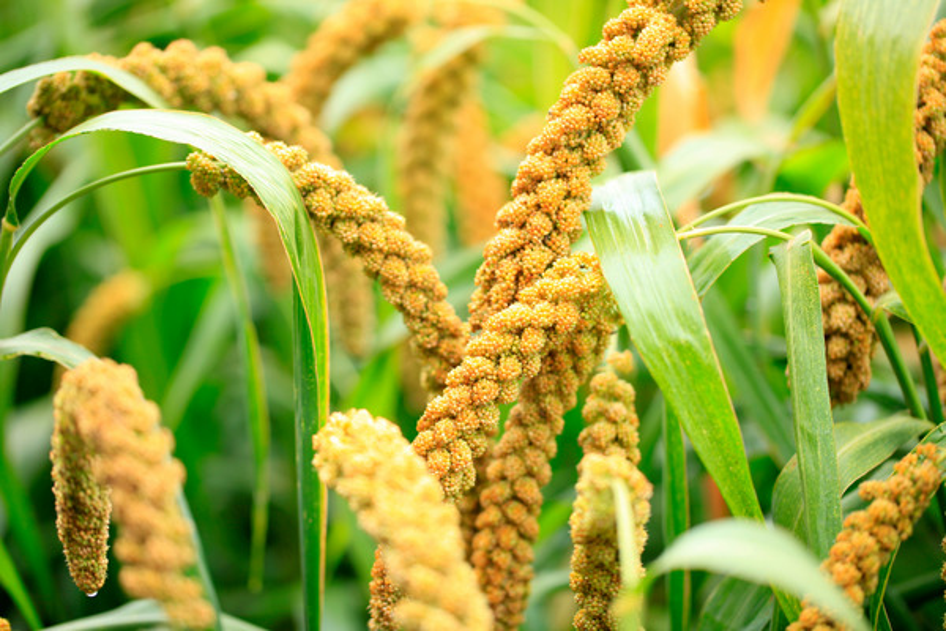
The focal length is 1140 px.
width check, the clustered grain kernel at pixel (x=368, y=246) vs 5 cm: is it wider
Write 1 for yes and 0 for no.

0

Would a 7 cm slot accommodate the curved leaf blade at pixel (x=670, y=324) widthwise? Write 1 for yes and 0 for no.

1

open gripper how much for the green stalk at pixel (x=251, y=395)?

roughly 0.9 cm

